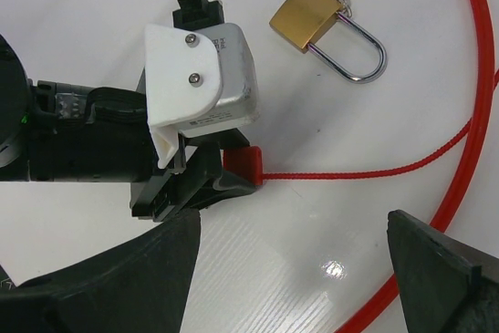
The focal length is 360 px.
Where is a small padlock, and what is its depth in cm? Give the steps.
Pixel: (311, 11)
Endpoints: (287, 0), (379, 74)
Span in the image = √((379 − 287)² + (74 − 0)²) = 118 px
True span ≈ 11.5 cm
Depth = focal length × true span / span in the image = 360 × 11.5 / 118 = 35.1 cm
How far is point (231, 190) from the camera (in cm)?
27.6
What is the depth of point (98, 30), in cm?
39.3
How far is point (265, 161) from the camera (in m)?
0.32
